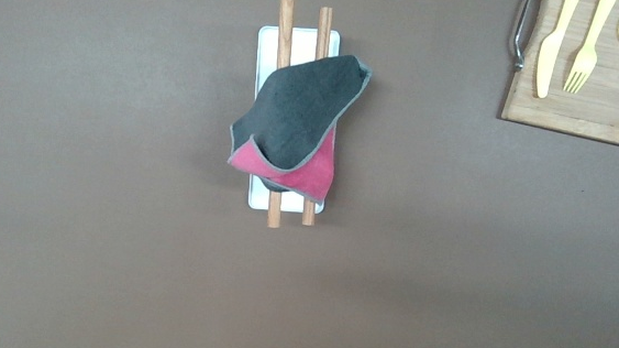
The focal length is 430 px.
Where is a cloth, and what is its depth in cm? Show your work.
Location: (283, 138)
Endpoints: (269, 188), (316, 61)
Size in pixels = √((316 - 269)² + (188 - 61)²) = 135 px
Physical size ≈ 14.6 cm
Distance from the camera = focal length × physical size / size in pixels = 430 × 14.6 / 135 = 46.5 cm
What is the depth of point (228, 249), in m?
0.629
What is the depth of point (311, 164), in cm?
48.4
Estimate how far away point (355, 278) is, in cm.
63.2
